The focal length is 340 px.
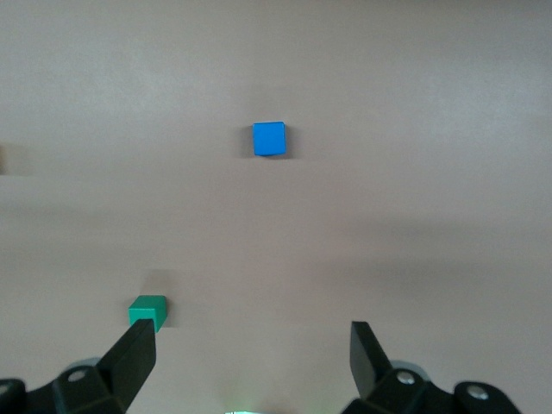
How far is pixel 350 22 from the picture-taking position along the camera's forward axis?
52.9 cm

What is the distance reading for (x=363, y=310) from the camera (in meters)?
0.64

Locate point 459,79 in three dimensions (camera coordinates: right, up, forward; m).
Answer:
(0.300, 0.213, 0.548)

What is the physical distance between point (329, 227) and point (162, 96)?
1.189ft

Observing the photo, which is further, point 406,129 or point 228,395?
point 228,395

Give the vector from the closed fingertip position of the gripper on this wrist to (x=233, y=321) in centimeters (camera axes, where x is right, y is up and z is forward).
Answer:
(-7.5, -15.7, 47.6)

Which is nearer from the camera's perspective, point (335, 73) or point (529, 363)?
point (335, 73)

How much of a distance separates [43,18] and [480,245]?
836 millimetres

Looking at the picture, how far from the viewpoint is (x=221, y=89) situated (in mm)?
550

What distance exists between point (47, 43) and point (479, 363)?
3.202 ft

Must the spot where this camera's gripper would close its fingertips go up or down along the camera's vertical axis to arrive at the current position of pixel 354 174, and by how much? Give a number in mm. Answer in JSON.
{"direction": "up", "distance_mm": 118}

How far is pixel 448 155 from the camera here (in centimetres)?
57.4

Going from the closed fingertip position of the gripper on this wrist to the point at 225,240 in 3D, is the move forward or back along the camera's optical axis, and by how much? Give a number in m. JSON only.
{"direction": "forward", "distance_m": 0.442}

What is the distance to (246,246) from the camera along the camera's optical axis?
0.61 m

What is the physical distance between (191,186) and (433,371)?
23.42 inches

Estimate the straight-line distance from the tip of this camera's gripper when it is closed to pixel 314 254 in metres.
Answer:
0.46

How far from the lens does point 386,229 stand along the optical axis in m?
0.60

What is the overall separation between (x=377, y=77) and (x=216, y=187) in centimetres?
32.7

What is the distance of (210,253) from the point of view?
61.1 centimetres

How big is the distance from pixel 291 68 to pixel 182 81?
0.18m

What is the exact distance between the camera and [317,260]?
24.18 inches

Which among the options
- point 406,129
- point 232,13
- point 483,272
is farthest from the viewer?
point 483,272

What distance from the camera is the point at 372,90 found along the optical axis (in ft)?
1.81

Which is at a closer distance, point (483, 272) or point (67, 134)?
point (67, 134)

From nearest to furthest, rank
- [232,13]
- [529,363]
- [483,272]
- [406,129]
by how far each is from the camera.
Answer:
[232,13], [406,129], [483,272], [529,363]

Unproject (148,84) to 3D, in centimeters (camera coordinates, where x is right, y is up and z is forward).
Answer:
(-21.4, 20.5, 54.8)

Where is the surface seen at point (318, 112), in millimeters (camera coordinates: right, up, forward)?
(68, 160, 559)
